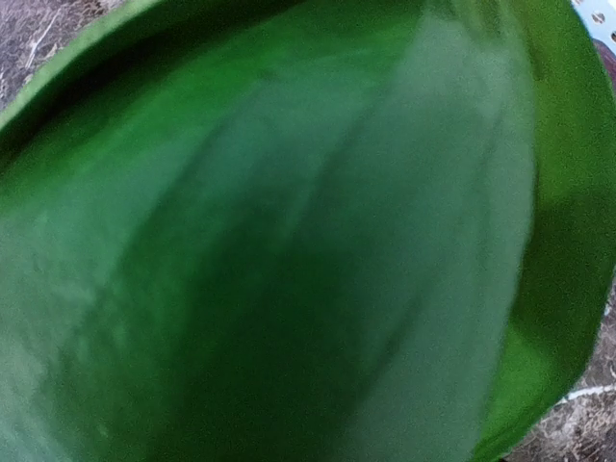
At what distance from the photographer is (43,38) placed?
0.217 meters

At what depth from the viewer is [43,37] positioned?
0.217m

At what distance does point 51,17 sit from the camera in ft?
0.717
